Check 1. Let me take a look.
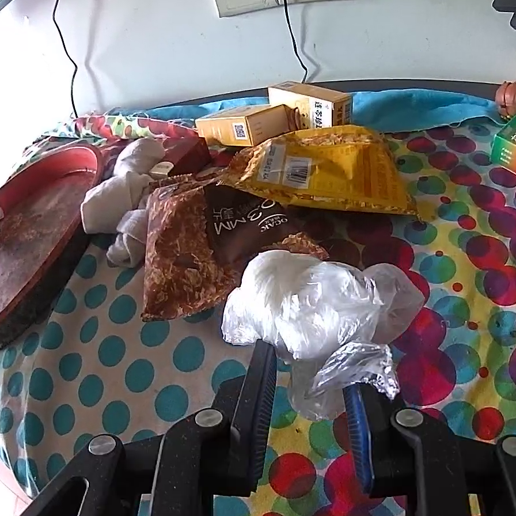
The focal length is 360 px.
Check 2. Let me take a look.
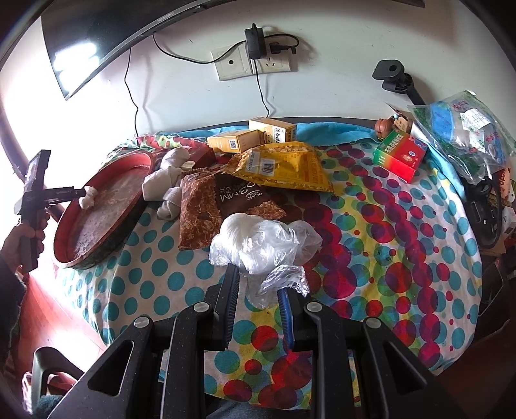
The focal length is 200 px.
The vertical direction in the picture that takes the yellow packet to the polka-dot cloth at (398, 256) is down.
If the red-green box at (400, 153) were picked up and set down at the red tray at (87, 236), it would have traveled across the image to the left.
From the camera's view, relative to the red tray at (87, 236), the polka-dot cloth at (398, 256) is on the right.
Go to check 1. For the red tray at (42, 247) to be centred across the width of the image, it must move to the right.
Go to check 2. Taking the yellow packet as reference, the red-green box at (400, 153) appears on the right side in the photo.
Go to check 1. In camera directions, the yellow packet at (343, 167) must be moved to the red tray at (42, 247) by 13.1 inches to the left, 2.0 inches down and 3.0 inches forward.
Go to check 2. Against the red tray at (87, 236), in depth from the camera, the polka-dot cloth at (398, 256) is closer.
